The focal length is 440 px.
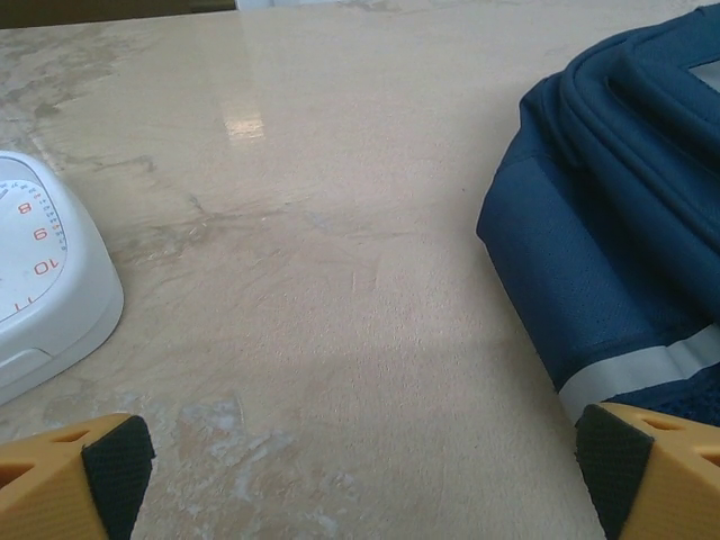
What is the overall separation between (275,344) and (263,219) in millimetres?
70

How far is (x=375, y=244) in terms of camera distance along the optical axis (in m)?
0.205

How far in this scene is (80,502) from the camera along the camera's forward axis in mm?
72

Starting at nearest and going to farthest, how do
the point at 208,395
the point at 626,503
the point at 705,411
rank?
the point at 626,503, the point at 705,411, the point at 208,395

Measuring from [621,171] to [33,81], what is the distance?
37.3 centimetres

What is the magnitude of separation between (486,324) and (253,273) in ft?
0.337

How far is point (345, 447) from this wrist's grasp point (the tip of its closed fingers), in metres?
0.063

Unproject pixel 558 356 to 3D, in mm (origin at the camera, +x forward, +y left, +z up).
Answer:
(136, -64, -28)

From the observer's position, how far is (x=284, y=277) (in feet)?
0.641

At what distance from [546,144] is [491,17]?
220mm

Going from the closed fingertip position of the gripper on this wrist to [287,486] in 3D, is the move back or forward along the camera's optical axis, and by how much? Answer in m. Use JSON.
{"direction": "forward", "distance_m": 0.049}

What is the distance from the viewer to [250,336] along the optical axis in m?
0.177

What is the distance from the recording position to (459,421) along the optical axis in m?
0.154

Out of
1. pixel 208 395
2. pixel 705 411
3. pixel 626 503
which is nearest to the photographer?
pixel 626 503

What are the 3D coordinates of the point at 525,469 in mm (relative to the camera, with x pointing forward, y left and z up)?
(144, -56, -67)

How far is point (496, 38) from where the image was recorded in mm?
323

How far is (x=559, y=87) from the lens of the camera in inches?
7.25

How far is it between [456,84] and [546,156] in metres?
0.131

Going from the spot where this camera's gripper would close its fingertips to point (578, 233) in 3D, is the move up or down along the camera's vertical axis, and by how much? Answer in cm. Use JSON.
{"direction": "up", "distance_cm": 4.6}

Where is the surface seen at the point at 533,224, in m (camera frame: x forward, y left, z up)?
(0.158, -0.064, 0.015)

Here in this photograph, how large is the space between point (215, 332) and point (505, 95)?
0.227 meters

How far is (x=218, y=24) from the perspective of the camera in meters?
0.355

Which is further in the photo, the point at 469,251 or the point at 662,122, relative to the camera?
the point at 469,251

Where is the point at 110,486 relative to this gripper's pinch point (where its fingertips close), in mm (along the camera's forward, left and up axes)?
(-13, 46, -7)

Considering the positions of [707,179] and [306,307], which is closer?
[707,179]

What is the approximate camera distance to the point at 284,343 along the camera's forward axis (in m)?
0.175

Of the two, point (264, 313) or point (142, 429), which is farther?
point (264, 313)
